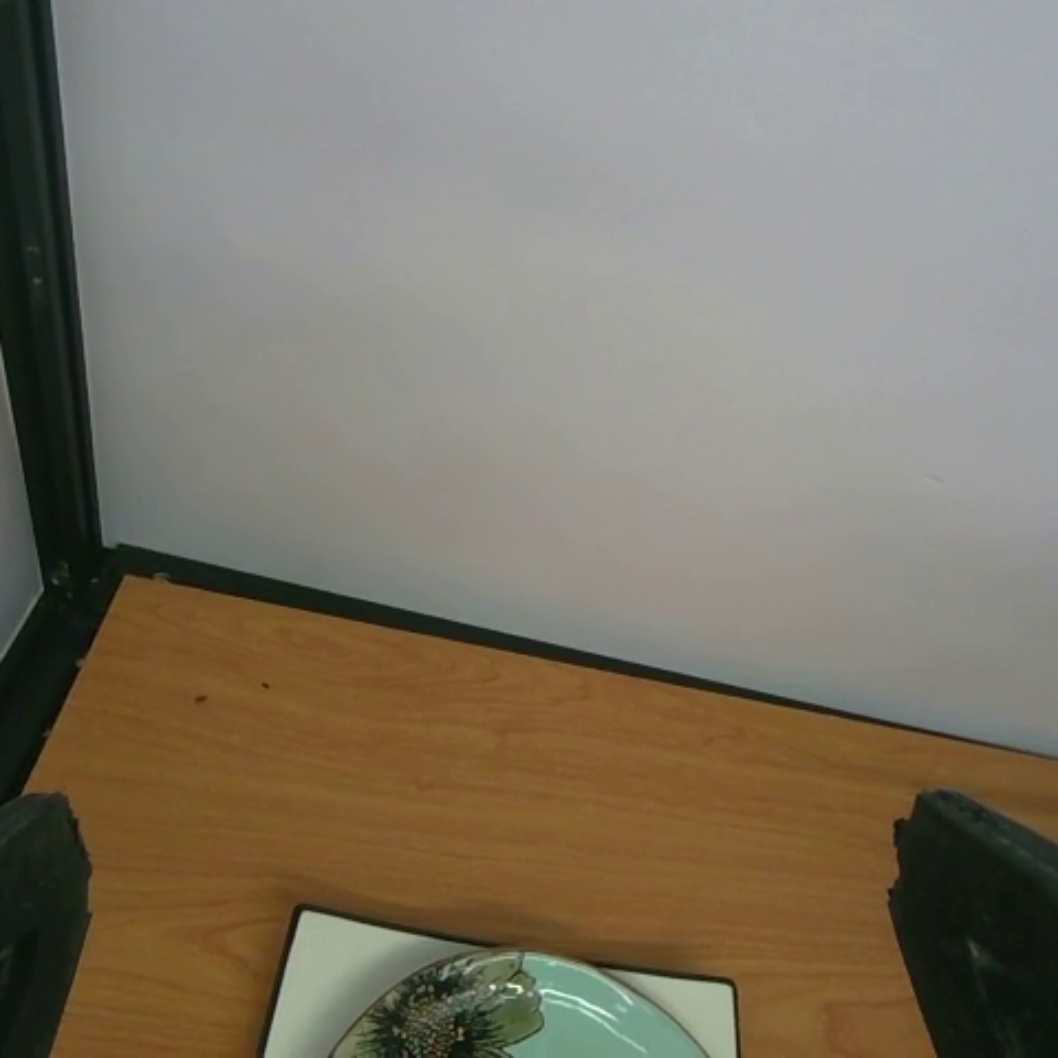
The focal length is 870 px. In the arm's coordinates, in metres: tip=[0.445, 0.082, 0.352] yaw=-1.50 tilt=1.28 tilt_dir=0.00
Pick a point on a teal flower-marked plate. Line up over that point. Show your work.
Teal flower-marked plate: at (477, 1003)
Where the gripper would land: below the picture
Offset right in the picture ≈ 0.076 m
Offset up in the picture ≈ 0.093 m
Picture right, in the arm's axes = (cos(yaw), sin(yaw)) = (cos(-1.50), sin(-1.50)) = (0.071, -0.997)
Picture up, in the arm's axes = (-sin(yaw), cos(yaw)) = (0.997, 0.071)
Move = offset right · picture right + offset up · picture up = 0.076 · (0.071, -0.997) + 0.093 · (0.997, 0.071) = (0.098, -0.069) m
New position = tip + move = (0.445, 0.082) + (0.098, -0.069) = (0.543, 0.013) m
Length of the move = √(0.098² + (-0.069)²) = 0.120 m
Lined up before the move (within 0.02 m)? 0.120 ≥ 0.02, so no
